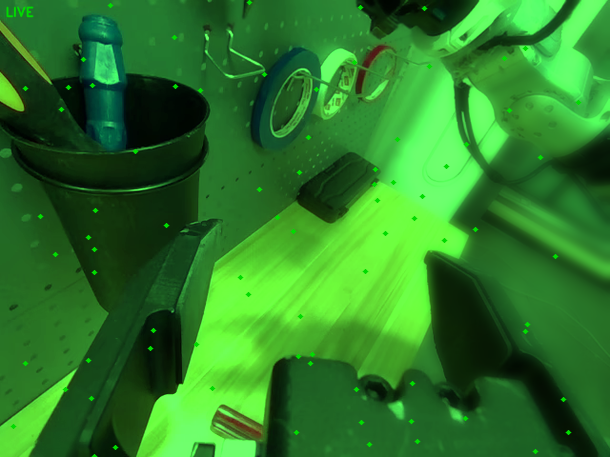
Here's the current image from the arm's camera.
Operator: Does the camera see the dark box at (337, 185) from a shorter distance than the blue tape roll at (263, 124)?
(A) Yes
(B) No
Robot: (B)
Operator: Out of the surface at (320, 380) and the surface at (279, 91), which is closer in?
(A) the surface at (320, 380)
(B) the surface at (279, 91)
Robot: (A)
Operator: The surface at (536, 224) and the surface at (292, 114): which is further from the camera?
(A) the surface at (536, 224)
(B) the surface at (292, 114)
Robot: (A)
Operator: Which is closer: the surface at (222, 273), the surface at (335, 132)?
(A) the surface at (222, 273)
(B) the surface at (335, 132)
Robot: (A)
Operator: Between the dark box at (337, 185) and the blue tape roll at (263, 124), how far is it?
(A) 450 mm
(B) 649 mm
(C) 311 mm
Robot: (C)
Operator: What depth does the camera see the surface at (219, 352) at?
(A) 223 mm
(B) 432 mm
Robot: (B)
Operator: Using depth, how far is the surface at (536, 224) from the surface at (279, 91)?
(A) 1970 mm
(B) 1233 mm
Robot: (A)
